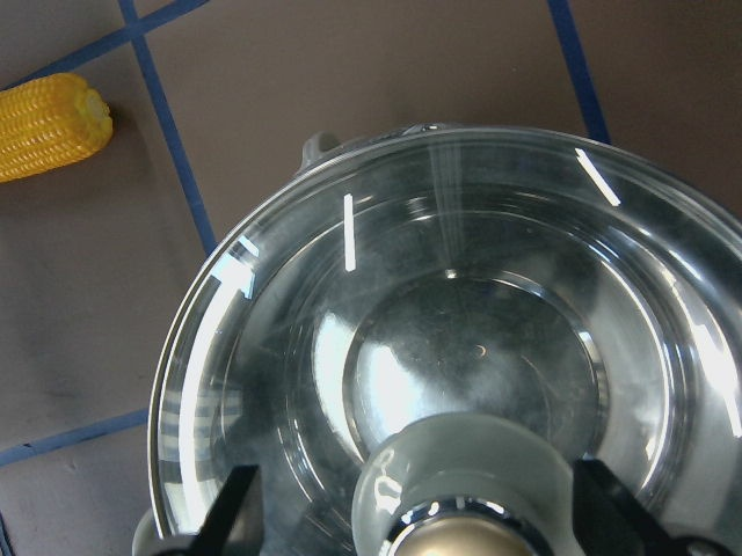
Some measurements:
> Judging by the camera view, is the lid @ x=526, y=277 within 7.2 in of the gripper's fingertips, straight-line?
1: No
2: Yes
2
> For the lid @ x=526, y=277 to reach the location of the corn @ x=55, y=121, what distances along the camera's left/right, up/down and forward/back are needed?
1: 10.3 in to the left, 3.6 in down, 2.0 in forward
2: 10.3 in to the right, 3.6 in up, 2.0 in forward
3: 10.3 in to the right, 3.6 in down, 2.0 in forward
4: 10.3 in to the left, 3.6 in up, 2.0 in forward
4
